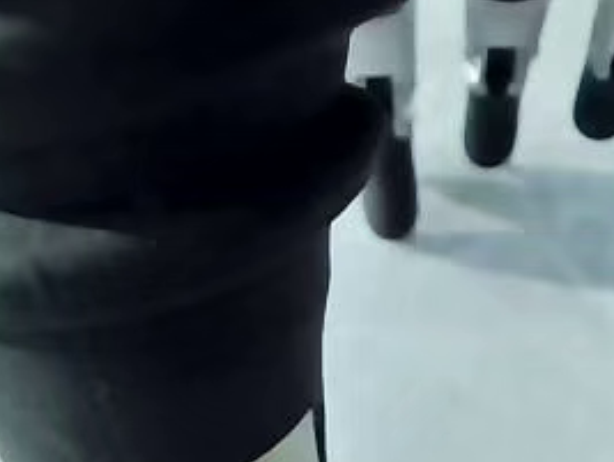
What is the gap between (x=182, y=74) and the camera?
0.05m

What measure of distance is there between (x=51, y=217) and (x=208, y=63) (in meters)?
0.02

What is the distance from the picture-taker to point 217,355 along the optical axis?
0.229ft

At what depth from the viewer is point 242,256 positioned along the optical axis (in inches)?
2.52

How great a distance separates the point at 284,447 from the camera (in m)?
0.08

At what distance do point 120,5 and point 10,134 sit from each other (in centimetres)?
1.3

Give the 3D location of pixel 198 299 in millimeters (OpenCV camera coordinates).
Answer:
(-9, 6, 66)

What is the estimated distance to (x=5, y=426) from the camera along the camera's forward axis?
0.07 metres

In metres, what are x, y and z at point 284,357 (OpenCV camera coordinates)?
(-0.002, 0.013, 0.076)

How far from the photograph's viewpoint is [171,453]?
7.3cm

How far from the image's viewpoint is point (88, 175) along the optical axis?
5.7 centimetres

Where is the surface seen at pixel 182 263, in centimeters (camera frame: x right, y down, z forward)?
(-1.0, 0.3, 6.1)

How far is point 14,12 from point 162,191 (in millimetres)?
17

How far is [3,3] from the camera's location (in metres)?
0.05

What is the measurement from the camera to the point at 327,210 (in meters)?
0.07
